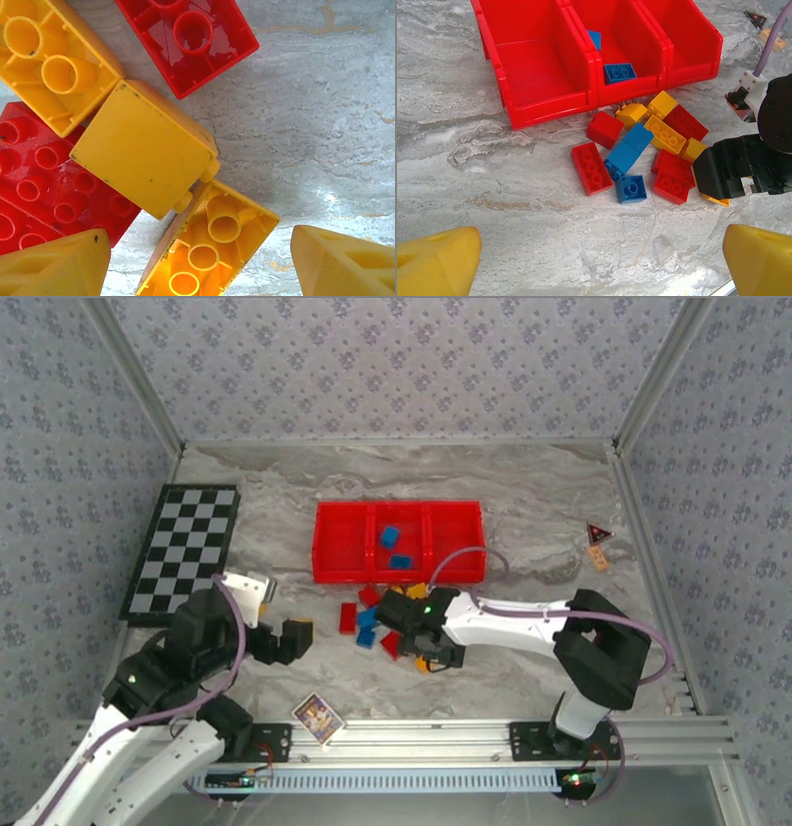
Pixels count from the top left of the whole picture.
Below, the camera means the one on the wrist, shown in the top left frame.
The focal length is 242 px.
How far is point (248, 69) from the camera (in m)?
0.101
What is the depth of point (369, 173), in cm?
11.1
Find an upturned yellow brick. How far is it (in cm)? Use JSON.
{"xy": [213, 237], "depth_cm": 9.6}
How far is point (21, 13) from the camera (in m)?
0.083
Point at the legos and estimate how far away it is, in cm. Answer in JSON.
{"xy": [145, 148], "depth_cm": 7.8}
